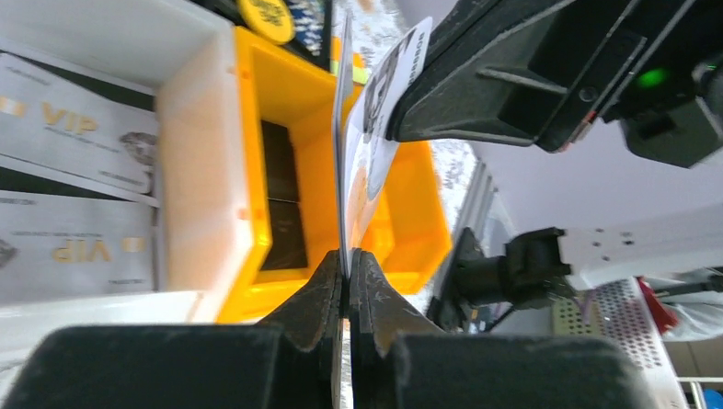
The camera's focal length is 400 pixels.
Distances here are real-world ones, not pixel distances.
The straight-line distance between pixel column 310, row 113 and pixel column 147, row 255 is 179mm.
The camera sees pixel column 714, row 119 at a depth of 219mm.
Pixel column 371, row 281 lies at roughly 107mm from the camera.
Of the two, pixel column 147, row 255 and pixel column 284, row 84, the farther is pixel column 284, row 84.
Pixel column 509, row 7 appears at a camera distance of 120mm.
